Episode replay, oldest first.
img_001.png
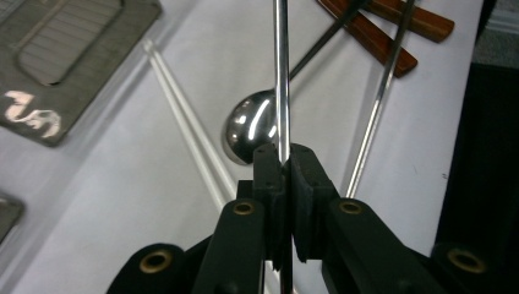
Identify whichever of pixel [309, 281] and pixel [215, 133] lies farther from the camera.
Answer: pixel [215, 133]
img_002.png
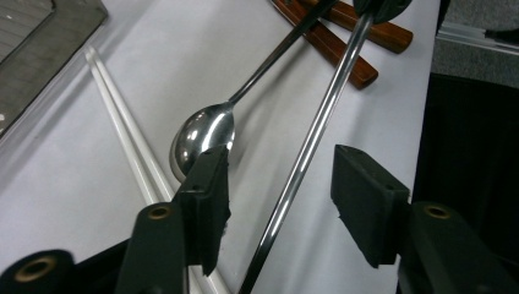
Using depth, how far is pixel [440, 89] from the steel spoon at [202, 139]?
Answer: 25.7 centimeters
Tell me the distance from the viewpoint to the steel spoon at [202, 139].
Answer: 15.4 centimeters
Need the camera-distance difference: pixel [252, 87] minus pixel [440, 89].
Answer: -9.2 centimeters
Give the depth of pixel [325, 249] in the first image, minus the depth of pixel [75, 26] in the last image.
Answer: -11.5 centimeters
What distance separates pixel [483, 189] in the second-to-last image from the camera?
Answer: 20.4 centimeters
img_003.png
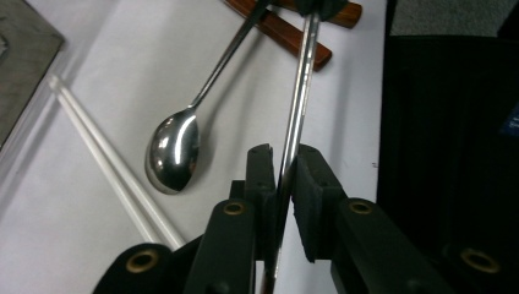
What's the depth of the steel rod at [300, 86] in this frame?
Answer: 8.7 centimeters
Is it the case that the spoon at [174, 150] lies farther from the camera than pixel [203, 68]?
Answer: no
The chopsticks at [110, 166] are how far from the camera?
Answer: 17.4 centimeters
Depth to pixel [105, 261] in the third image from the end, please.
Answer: 16.0 centimeters
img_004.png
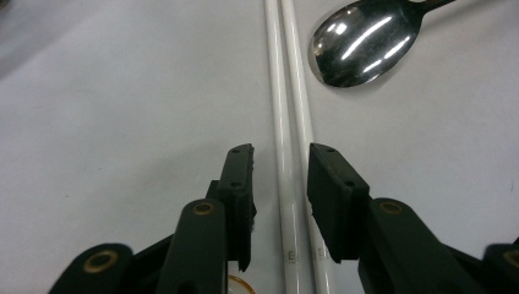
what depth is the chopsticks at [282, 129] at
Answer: 12.5 centimeters
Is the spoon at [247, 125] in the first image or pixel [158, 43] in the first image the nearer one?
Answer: the spoon at [247, 125] in the first image
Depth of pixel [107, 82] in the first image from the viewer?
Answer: 21.2 centimeters
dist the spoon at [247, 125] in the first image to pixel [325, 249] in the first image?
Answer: 11.2 centimeters
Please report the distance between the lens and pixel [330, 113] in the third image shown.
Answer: 17.0 centimeters
